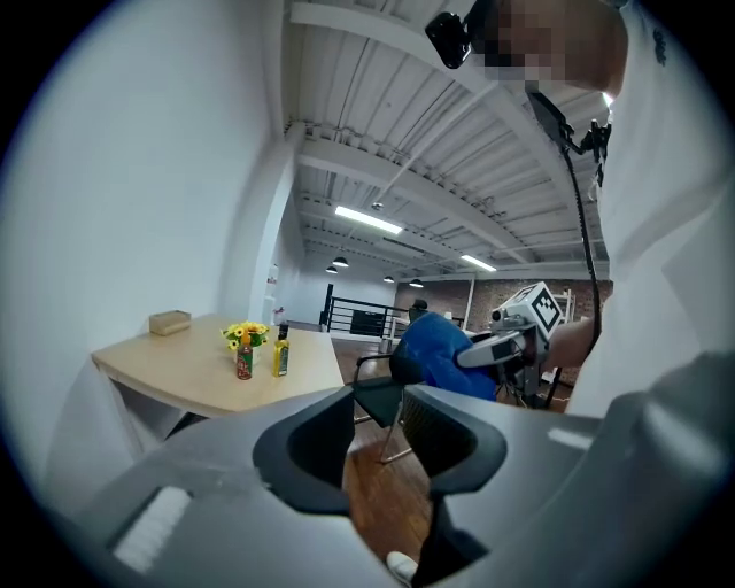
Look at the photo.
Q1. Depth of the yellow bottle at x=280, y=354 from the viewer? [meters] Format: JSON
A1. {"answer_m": 0.587}

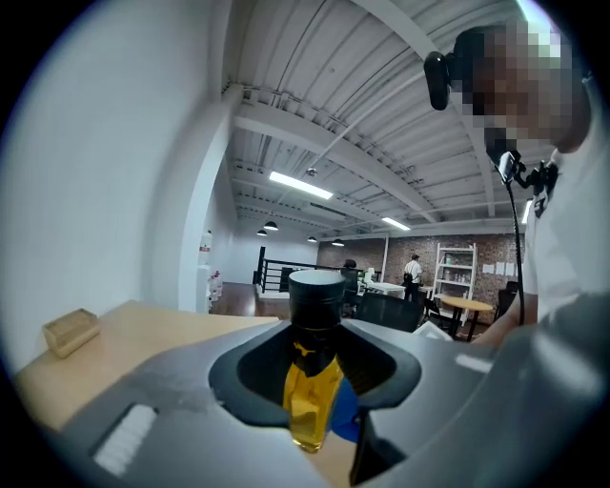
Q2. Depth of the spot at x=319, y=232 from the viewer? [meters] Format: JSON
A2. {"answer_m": 5.199}

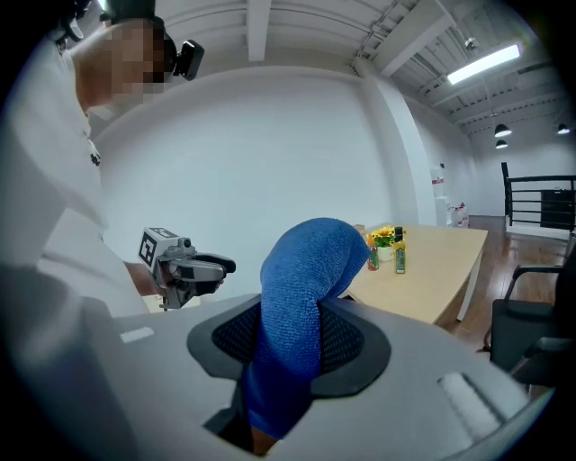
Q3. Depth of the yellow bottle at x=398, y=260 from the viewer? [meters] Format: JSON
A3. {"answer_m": 0.492}

